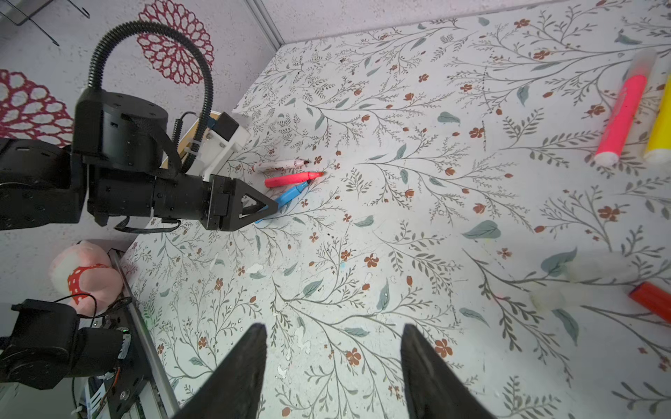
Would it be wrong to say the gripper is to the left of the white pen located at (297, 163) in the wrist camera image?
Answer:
Yes
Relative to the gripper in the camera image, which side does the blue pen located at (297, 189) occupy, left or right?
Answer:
Left
